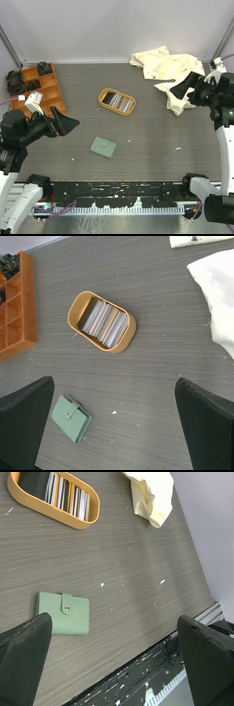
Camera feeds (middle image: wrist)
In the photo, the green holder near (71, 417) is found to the left of the gripper.
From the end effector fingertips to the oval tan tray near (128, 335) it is 32 cm.
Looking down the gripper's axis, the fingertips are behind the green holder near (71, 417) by 13 cm.
